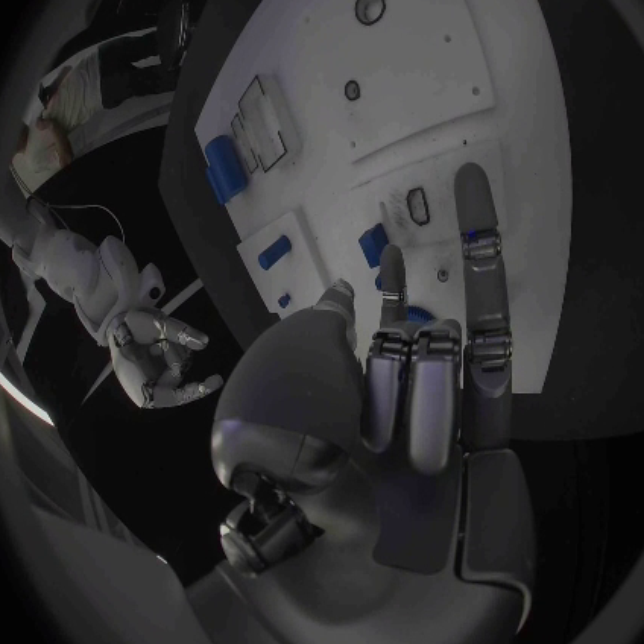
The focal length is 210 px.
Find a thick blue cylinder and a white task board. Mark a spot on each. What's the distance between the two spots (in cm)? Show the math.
Thick blue cylinder: pixel (281, 246), depth ≈ 21.6 cm
White task board: pixel (301, 274), depth ≈ 24.3 cm
Difference in the image plane ≈ 2.7 cm
Depth difference = 24.3 - 21.6 = 2.7 cm
Straight-line distance = √(difference in the image plane² + depth difference²) = √(2.7² + 2.7²) = 3.8 cm
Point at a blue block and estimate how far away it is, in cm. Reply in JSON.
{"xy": [225, 172], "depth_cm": 19.6}
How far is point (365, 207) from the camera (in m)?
0.165
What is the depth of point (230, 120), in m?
0.186
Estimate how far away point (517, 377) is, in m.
0.177
